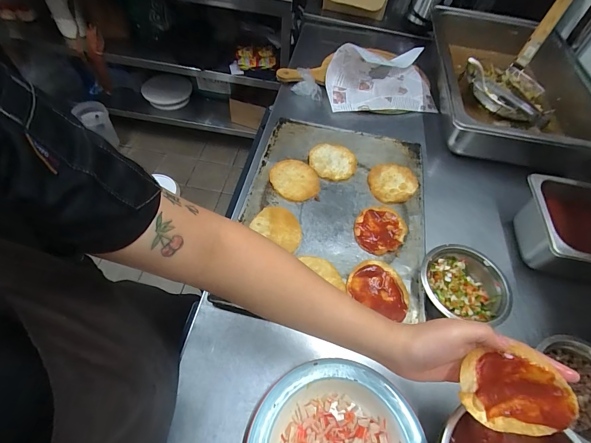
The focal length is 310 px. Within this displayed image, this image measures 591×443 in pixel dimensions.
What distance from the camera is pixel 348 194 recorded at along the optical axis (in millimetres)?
606

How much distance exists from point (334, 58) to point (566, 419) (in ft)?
2.587

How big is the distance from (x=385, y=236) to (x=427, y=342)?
271 mm

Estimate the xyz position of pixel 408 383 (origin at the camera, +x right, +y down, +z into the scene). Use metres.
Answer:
(0.161, 0.229, 0.434)

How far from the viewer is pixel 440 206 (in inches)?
25.18

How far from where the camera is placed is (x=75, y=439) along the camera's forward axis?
175 millimetres

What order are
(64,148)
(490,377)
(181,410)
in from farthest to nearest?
(181,410)
(490,377)
(64,148)

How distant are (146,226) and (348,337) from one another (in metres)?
0.220

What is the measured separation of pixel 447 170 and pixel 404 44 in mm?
523

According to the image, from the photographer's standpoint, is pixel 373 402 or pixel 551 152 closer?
pixel 373 402

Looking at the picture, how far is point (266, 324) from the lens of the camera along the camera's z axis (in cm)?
46.1

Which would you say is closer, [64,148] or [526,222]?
[64,148]

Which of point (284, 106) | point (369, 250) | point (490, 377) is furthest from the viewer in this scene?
point (284, 106)

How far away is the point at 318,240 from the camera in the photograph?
54.4 cm

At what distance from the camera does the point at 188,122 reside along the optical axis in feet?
5.420

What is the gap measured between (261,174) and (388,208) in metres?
0.254

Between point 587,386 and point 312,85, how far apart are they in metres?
0.741

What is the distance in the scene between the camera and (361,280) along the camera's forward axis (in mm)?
494

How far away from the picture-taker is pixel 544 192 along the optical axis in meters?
0.539

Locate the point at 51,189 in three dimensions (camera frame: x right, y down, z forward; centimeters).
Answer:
(-14.4, -1.9, 18.0)

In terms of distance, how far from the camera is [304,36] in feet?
3.514

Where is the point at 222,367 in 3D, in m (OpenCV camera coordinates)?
(-0.101, 0.201, 0.423)

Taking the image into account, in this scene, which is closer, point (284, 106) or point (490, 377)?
point (490, 377)
